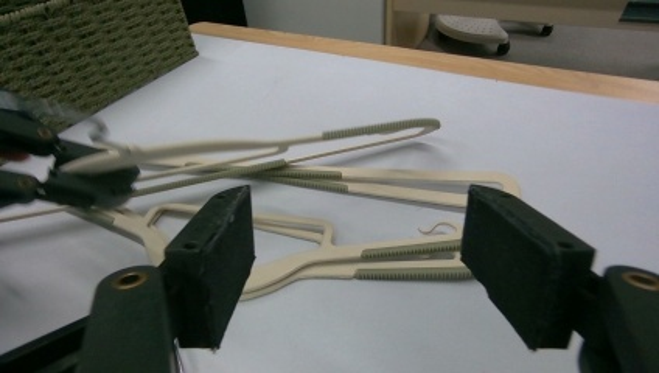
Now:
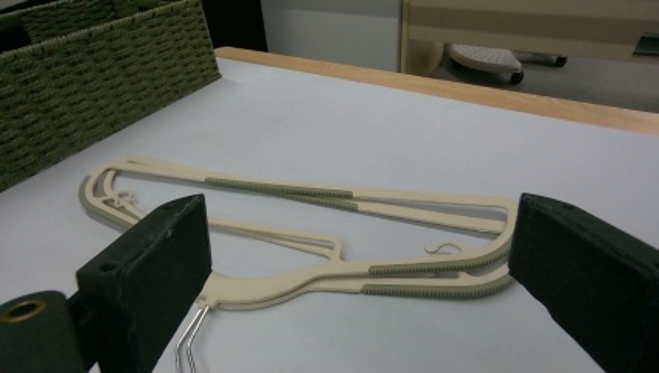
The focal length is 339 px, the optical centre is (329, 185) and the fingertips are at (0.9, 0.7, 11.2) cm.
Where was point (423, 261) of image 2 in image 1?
[417, 243]
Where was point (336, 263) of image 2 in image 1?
[327, 248]
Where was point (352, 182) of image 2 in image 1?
[341, 162]
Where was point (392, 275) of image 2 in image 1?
[386, 259]
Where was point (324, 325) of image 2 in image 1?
[317, 314]
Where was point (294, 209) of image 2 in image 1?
[281, 192]
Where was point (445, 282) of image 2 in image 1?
[440, 263]
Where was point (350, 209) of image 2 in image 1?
[339, 190]
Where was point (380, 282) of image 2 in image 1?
[373, 266]
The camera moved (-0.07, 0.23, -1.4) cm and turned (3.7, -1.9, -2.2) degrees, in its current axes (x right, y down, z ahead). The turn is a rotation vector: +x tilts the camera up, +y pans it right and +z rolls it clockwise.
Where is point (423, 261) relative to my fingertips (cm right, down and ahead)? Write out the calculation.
In image 1: (417, 243)
Lens distortion: small
With the camera's turn undone = (417, 243) rotated by (-3.7, 1.9, 2.2) degrees = (428, 270)
Parallax in y = 270 - 261 = 9 px, too small to triangulate
Depth by eye ≈ 23.8 cm
Right of the camera = (x - centre x) * depth / focal length = (423 - 329) * 23.8 / 339 = 6.6 cm
Down from the camera = (y - centre y) * depth / focal length = (261 - 185) * 23.8 / 339 = 5.3 cm
Offset = (right, down, depth) - fingertips = (6.6, 5.3, 23.8) - (0.9, 0.7, 11.2) = (5.7, 4.6, 12.6) cm
Between the fingers? no
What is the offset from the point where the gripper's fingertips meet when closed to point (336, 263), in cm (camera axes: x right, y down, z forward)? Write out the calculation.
In image 1: (327, 248)
Lens distortion: small
With the camera's turn undone = (327, 248) rotated by (-3.7, 1.9, 2.2) degrees = (335, 271)
Parallax in y = 271 - 263 = 8 px, too small to triangulate
Depth by eye ≈ 24.8 cm
Right of the camera = (x - centre x) * depth / focal length = (336 - 329) * 24.8 / 339 = 0.5 cm
Down from the camera = (y - centre y) * depth / focal length = (263 - 185) * 24.8 / 339 = 5.7 cm
Offset = (right, down, depth) - fingertips = (0.5, 5.7, 24.8) - (0.9, 0.7, 11.2) = (-0.4, 5.0, 13.6) cm
Between the fingers? no
